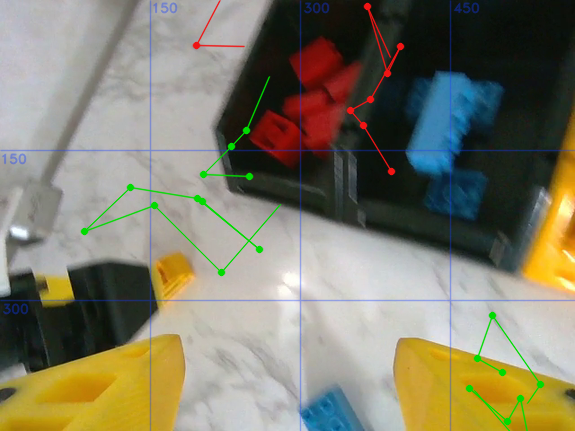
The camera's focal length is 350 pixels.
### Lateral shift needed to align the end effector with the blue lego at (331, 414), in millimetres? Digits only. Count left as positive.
-29

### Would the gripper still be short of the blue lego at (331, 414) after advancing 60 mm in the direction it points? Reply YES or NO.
YES

